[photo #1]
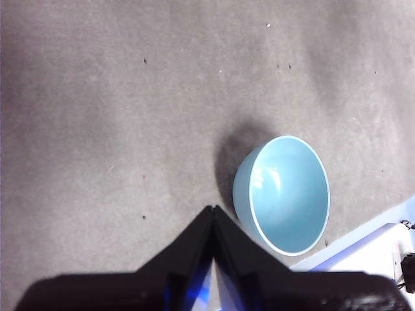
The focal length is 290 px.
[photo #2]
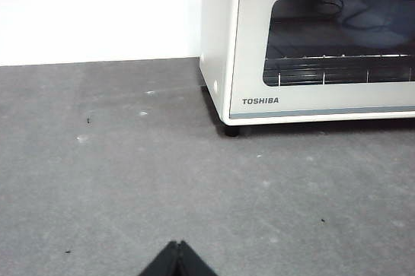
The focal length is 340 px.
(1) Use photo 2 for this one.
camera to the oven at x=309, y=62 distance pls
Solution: 0.365 m from the camera.
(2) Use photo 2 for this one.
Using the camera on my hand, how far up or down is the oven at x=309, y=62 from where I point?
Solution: Jog 0.063 m up.
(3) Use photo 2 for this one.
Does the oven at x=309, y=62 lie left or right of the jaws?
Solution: It's right for the oven at x=309, y=62.
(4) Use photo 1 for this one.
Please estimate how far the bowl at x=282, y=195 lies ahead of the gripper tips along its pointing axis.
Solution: About 0.209 m, forward only.
